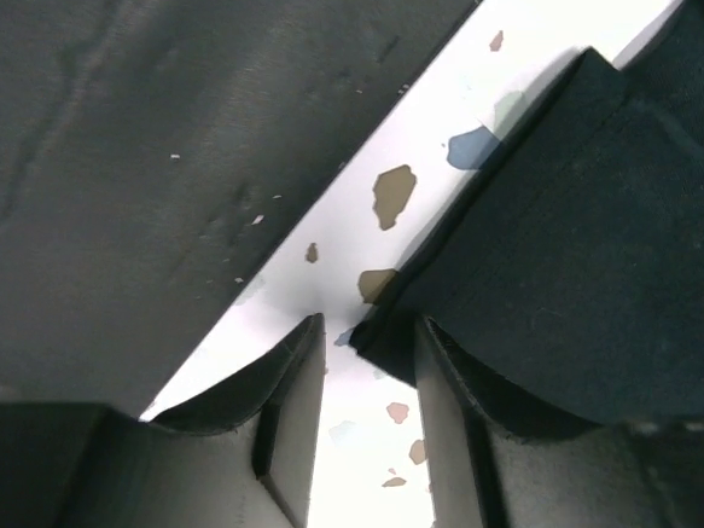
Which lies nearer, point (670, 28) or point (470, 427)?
point (470, 427)

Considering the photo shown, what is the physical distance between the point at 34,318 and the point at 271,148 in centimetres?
8.9

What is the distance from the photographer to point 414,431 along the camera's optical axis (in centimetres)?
17.7

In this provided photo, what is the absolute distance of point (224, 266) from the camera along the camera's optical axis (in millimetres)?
142

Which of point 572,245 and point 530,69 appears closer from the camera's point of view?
point 530,69

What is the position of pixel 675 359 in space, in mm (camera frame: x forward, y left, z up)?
(165, -117, -35)

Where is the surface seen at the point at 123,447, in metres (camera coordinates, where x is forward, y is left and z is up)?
(0.039, 0.019, -0.015)

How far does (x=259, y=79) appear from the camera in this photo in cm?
11.9

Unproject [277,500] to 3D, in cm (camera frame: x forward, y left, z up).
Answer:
(8.3, 1.3, -4.2)

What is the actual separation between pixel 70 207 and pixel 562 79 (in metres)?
0.136

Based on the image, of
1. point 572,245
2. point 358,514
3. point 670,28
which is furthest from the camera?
point 358,514

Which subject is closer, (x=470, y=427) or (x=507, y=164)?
(x=470, y=427)

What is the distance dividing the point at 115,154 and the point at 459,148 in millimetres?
91

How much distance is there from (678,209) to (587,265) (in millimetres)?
31

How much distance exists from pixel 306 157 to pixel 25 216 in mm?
77

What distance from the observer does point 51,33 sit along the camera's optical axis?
0.111 metres

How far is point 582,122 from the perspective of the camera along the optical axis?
127 mm

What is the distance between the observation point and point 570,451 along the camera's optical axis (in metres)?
0.041

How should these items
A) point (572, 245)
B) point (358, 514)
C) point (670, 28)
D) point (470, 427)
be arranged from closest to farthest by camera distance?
point (470, 427) → point (670, 28) → point (572, 245) → point (358, 514)

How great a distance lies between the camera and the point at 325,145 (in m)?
0.128

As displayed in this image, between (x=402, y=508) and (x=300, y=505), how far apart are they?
10.6cm

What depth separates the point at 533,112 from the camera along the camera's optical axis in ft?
0.418

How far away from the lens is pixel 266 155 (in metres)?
0.128
